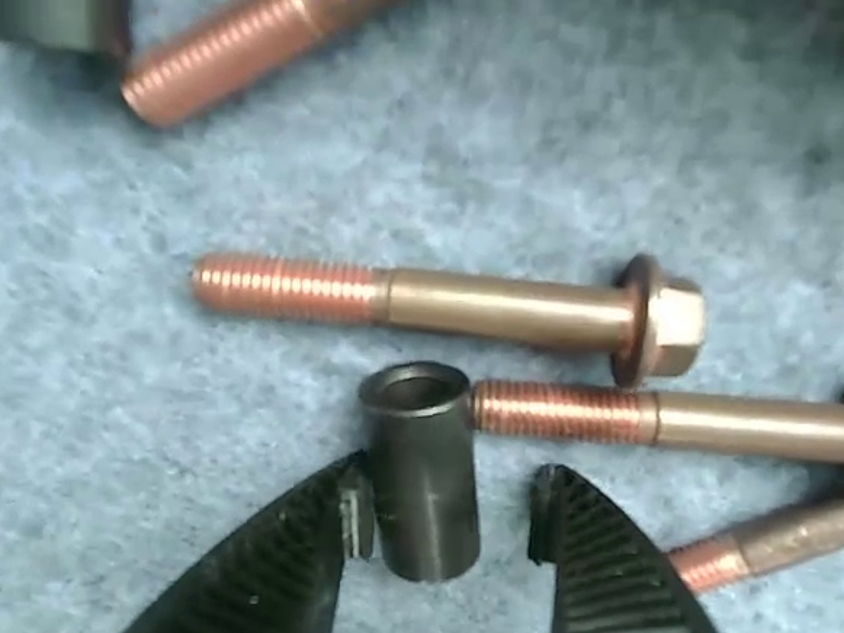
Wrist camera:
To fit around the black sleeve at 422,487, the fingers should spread 1.7 cm.
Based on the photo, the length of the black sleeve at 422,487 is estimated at 3.6 cm.
